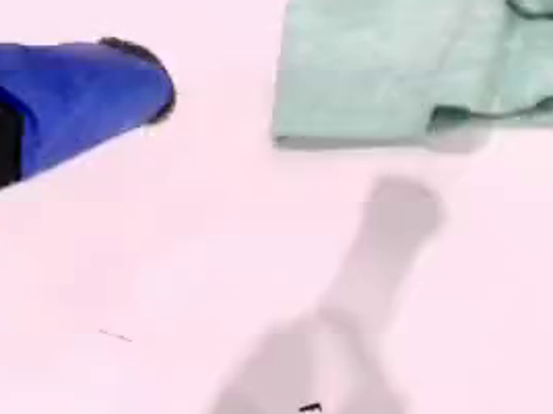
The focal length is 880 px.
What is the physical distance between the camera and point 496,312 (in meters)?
0.165

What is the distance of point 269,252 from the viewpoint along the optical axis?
19.9 centimetres

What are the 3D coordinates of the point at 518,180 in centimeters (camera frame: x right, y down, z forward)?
(4.5, -0.6, 16.7)

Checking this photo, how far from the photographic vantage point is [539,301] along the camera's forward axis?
160 mm

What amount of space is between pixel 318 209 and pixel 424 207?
25 millimetres

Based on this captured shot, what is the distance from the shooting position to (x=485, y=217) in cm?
16.9

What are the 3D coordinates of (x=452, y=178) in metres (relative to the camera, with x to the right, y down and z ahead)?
(0.034, -0.006, 0.175)

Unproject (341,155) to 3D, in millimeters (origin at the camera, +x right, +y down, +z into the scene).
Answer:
(14, -13, 193)

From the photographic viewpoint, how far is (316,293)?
18.9 cm

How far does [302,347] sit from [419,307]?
29mm

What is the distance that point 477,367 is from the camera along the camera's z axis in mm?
165

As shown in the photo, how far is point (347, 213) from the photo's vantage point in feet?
0.618

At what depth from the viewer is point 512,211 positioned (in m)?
0.166

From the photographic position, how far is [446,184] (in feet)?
0.576
